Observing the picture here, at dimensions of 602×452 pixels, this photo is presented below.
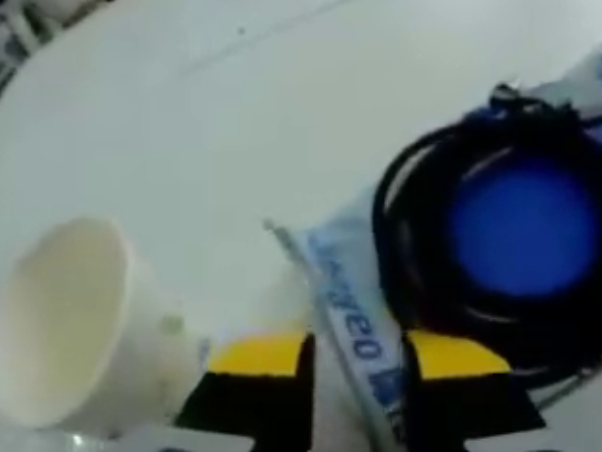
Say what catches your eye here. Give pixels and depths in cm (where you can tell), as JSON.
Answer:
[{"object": "clear printed plastic bag", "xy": [376, 337]}, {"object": "tipped cream paper cup", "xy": [81, 327], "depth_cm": 10.1}, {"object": "broad white round table", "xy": [301, 39], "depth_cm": 31.4}, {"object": "black coiled cable", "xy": [514, 231]}]

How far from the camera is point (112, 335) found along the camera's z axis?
0.308 feet

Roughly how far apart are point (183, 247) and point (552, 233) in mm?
178

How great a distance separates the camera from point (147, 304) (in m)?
0.11

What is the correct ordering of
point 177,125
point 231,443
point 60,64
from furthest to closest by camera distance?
point 60,64
point 177,125
point 231,443

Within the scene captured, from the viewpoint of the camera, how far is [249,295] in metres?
0.18

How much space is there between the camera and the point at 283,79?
11.16 inches

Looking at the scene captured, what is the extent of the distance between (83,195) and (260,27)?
0.22 meters

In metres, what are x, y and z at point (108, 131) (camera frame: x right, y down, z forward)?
(-0.177, -0.078, 0.335)

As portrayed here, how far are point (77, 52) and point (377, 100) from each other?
60.0 centimetres

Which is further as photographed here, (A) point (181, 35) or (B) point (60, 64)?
(B) point (60, 64)

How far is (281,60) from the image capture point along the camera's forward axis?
0.989ft

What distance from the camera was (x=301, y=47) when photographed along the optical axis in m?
0.30

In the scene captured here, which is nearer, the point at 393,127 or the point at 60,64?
the point at 393,127

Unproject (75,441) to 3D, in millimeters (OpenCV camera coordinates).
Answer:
(-116, 113, 164)

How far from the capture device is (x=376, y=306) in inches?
5.76

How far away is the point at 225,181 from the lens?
0.773 feet

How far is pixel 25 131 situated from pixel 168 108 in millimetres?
286
